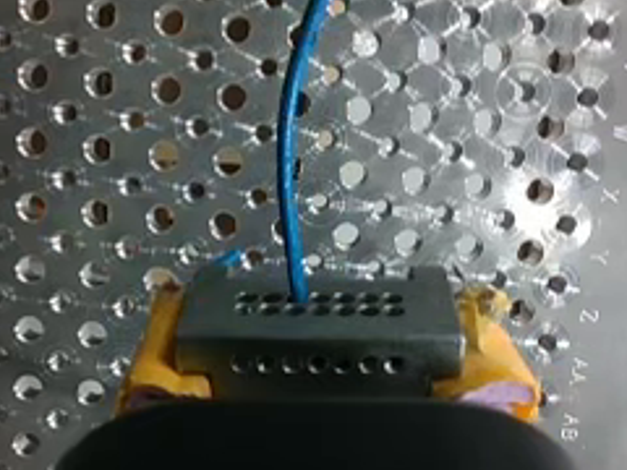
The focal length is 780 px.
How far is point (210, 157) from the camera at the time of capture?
0.253 metres

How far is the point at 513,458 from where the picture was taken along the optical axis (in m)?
0.082

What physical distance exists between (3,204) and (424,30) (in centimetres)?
14.5

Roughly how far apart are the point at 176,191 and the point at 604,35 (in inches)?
5.77

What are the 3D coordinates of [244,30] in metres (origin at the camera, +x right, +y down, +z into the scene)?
(-0.022, -0.064, 0.251)

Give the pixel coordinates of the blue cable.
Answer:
(288, 118)

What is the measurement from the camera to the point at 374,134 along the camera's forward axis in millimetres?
253

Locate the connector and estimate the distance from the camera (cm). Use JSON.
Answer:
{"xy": [314, 322], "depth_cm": 12.1}

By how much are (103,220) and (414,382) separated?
16.6 cm

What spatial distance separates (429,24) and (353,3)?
0.025m

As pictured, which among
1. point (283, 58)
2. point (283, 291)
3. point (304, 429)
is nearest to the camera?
point (304, 429)

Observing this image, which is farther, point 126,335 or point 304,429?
point 126,335

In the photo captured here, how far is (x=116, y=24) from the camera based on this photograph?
0.249m

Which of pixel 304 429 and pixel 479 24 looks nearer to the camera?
pixel 304 429

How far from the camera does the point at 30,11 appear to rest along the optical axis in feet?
0.823

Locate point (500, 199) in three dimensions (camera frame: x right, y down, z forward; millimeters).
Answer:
(61, -12, 259)

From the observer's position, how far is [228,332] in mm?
119

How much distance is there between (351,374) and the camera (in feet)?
0.391

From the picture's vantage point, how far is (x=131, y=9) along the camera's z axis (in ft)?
0.819
